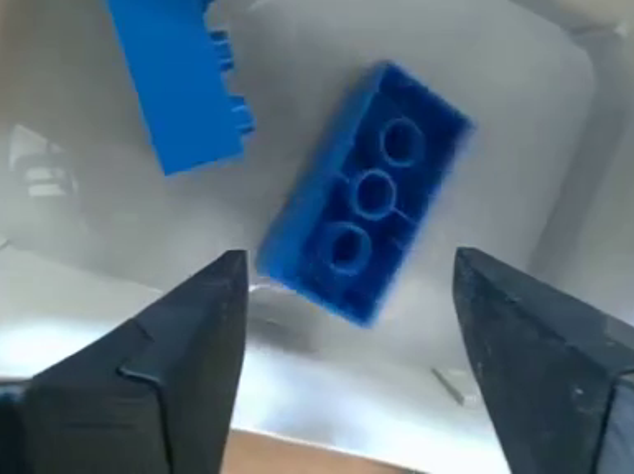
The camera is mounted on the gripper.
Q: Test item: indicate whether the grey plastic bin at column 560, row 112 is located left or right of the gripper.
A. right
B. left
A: A
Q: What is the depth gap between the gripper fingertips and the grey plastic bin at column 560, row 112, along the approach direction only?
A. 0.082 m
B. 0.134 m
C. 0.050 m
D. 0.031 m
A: A
